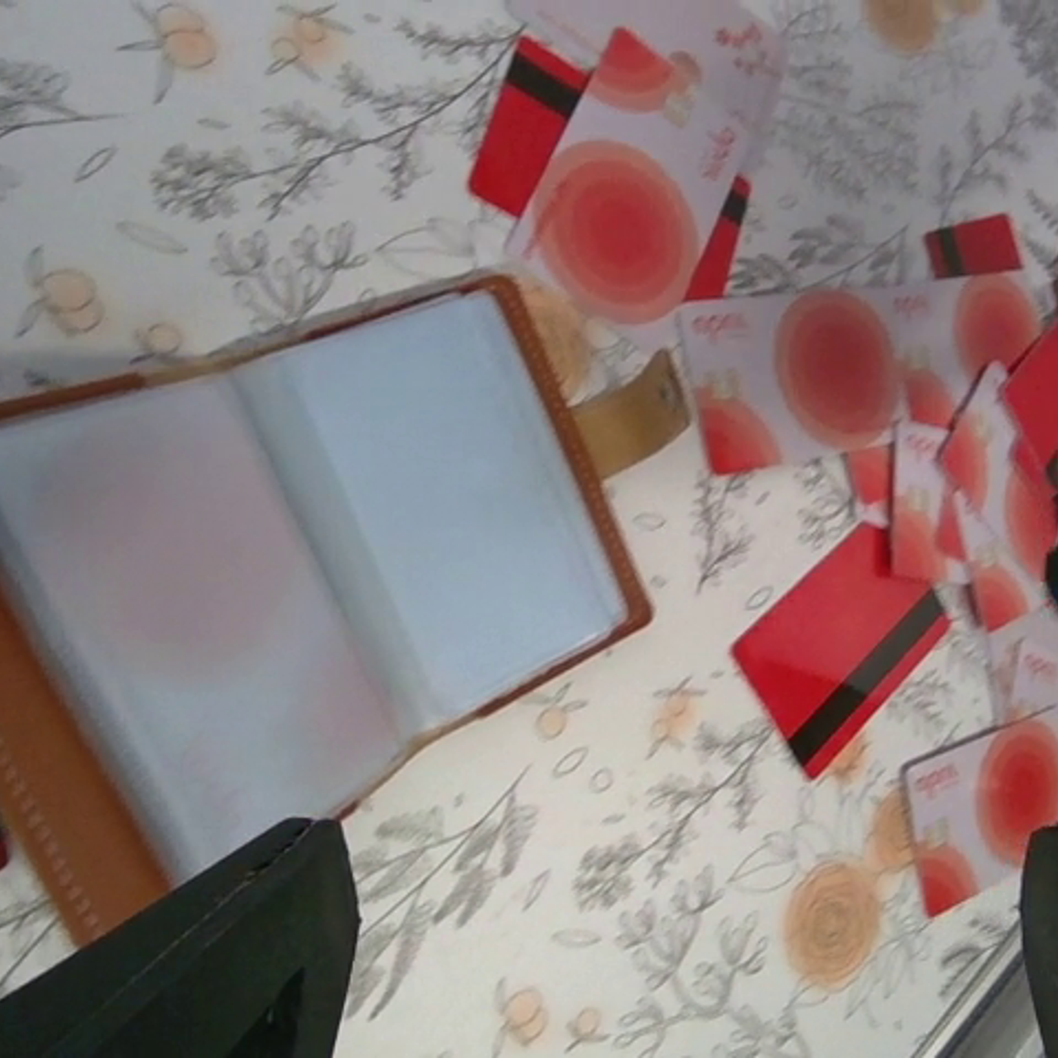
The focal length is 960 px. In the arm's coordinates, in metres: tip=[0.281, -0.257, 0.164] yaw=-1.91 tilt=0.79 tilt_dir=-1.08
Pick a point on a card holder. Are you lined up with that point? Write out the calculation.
Card holder: at (49, 787)
Where the gripper would land, going straight down: (350, 748)
Error right in the image: about -0.055 m
Error up in the image: about -0.001 m
Image right, in the arm's axes = (cos(yaw), sin(yaw)) = (cos(-1.91), sin(-1.91)) = (-0.333, -0.943)
Image up, in the arm's axes = (-sin(yaw), cos(yaw)) = (0.943, -0.333)
Move = error right * image right + error up * image up = -0.055 * (-0.333, -0.943) + (-0.001) * (0.943, -0.333) = (0.017, 0.052) m
New position = tip + move = (0.281, -0.257) + (0.017, 0.052) = (0.298, -0.205) m
Length of the move = sqrt(0.017^2 + 0.052^2) = 0.055 m
Lined up (within 0.02 m)? 0.055 >= 0.02, so no
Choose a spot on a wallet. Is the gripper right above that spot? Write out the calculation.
Wallet: at (375, 397)
Where the gripper would land, going straight down: (350, 748)
Error right in the image: about 0.006 m
Error up in the image: about 0.081 m
Image right, in the arm's axes = (cos(yaw), sin(yaw)) = (cos(-1.91), sin(-1.91)) = (-0.333, -0.943)
Image up, in the arm's axes = (-sin(yaw), cos(yaw)) = (0.943, -0.333)
Move = error right * image right + error up * image up = 0.006 * (-0.333, -0.943) + 0.081 * (0.943, -0.333) = (0.074, -0.033) m
New position = tip + move = (0.281, -0.257) + (0.074, -0.033) = (0.355, -0.290) m
Length of the move = sqrt(0.074^2 + (-0.033)^2) = 0.081 m
Lined up (within 0.02 m)? 0.081 >= 0.02, so no
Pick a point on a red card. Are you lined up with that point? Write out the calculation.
Red card: at (829, 655)
Where the gripper would land, going straight down: (350, 748)
Error right in the image: about 0.158 m
Error up in the image: about 0.017 m
Image right, in the arm's axes = (cos(yaw), sin(yaw)) = (cos(-1.91), sin(-1.91)) = (-0.333, -0.943)
Image up, in the arm's axes = (-sin(yaw), cos(yaw)) = (0.943, -0.333)
Move = error right * image right + error up * image up = 0.158 * (-0.333, -0.943) + 0.017 * (0.943, -0.333) = (-0.037, -0.155) m
New position = tip + move = (0.281, -0.257) + (-0.037, -0.155) = (0.244, -0.412) m
Length of the move = sqrt((-0.037)^2 + (-0.155)^2) = 0.159 m
Lined up (within 0.02 m)? 0.159 >= 0.02, so no
